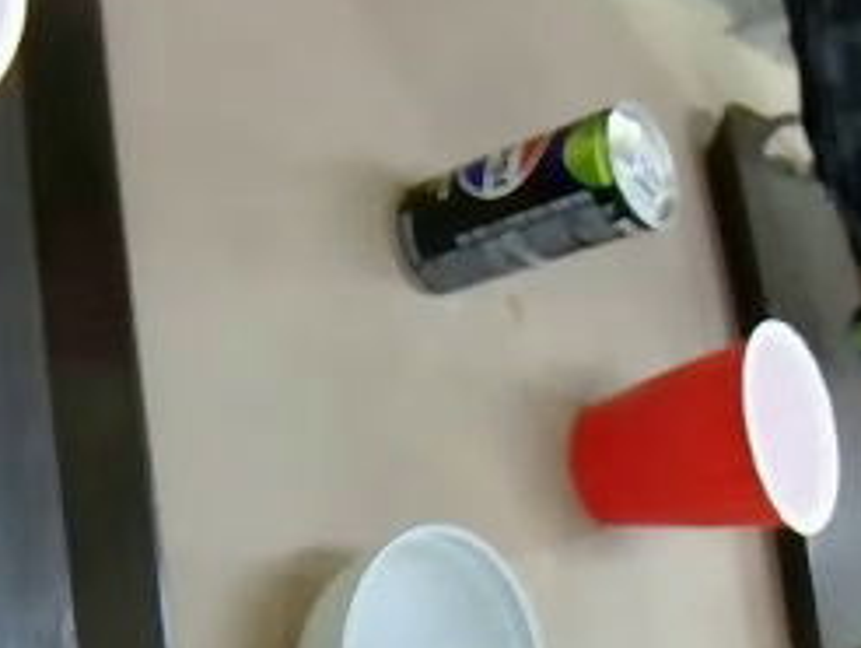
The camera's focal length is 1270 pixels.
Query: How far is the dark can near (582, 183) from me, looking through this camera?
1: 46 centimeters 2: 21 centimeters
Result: 1
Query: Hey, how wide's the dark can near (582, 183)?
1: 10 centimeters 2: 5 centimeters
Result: 2
